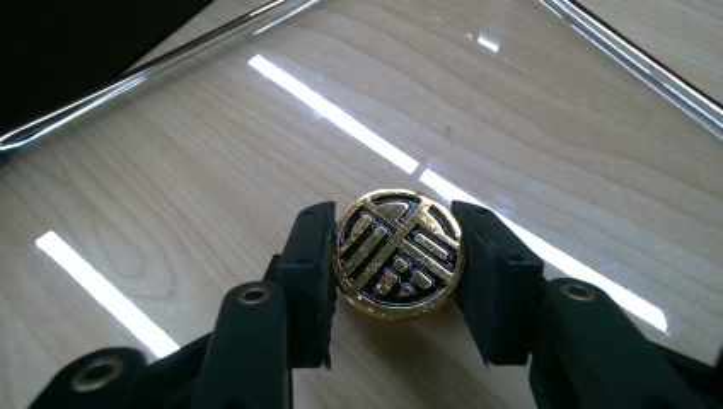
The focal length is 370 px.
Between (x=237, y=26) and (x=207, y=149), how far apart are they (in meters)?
0.065

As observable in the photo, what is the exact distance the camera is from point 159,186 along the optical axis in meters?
0.136

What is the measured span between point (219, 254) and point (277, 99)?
66mm

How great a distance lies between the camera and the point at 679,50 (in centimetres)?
14.4

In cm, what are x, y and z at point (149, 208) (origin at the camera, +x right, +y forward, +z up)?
(-7.6, 13.3, -0.2)

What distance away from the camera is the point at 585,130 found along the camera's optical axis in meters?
0.132

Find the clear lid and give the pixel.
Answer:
(212, 154)

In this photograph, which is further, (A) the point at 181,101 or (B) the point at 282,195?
(A) the point at 181,101

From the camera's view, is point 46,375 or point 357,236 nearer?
point 357,236

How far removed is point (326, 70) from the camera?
153mm

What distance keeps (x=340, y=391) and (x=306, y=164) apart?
76 millimetres

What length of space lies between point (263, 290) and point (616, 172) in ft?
0.400

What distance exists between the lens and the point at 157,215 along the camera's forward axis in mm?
131

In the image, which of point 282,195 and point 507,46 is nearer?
point 282,195

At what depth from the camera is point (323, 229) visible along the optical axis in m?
0.084

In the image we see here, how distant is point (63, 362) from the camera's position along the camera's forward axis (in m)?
0.113

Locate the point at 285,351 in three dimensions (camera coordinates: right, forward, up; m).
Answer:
(-0.011, 0.054, -0.022)

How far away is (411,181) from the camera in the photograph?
129mm
